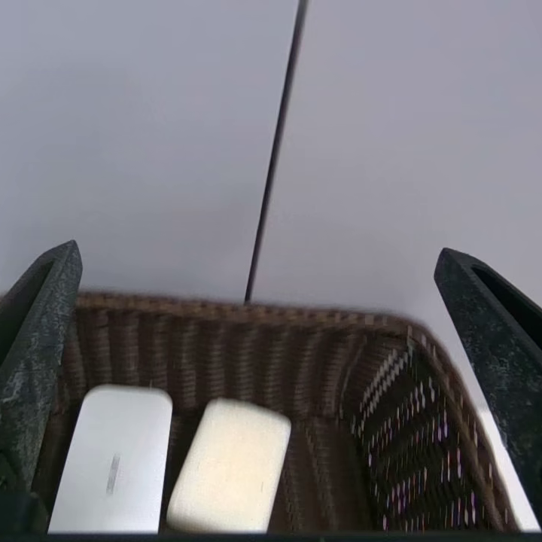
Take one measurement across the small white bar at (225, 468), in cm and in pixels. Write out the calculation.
Physical size ~ 6.1 cm
Edges: (185, 459), (279, 482)
Size in pixels = sqrt((279 - 185)**2 + (482 - 459)**2) = 97 px
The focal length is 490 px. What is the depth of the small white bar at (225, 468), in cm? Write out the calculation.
Distance = focal length * physical size / size in pixels = 490 * 6.1 / 97 = 30.8 cm
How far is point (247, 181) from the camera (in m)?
0.26
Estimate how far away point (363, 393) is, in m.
0.35
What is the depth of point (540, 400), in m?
0.08
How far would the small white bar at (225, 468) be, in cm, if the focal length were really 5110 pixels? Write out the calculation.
Distance = focal length * physical size / size in pixels = 5110 * 6.1 / 97 = 321.4 cm
